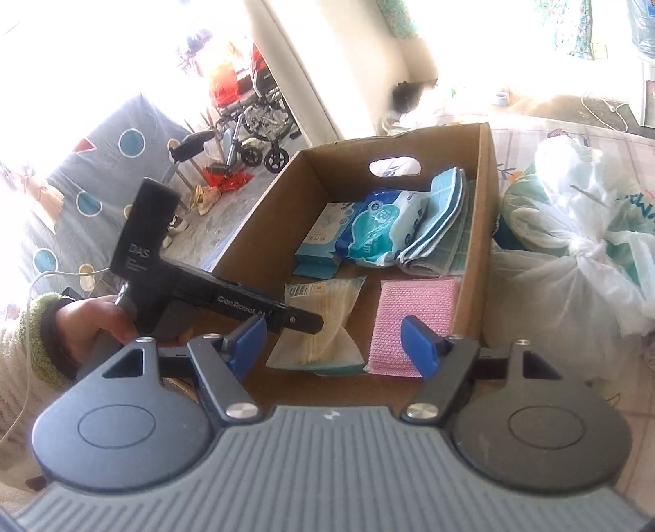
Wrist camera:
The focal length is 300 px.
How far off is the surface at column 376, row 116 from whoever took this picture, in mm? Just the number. 1608
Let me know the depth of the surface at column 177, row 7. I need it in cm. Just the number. 147.7
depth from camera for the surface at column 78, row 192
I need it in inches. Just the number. 64.5
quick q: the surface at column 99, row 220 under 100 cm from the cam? No.
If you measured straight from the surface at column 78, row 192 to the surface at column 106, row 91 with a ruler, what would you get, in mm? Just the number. 823
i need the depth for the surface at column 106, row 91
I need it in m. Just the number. 1.673
